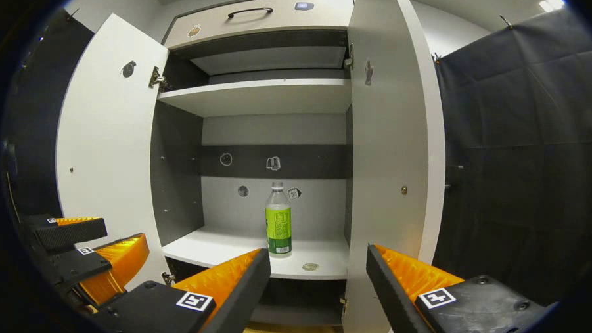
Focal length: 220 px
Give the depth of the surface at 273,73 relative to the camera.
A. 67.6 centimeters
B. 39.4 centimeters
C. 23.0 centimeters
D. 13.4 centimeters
A. 67.6 centimeters

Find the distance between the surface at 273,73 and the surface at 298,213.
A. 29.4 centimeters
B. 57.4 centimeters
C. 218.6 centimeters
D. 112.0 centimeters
B. 57.4 centimeters

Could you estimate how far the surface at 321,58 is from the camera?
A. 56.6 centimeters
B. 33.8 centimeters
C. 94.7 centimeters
A. 56.6 centimeters

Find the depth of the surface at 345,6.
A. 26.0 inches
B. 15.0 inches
B. 15.0 inches

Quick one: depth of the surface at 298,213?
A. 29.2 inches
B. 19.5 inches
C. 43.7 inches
A. 29.2 inches

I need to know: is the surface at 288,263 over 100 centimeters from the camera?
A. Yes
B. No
B. No

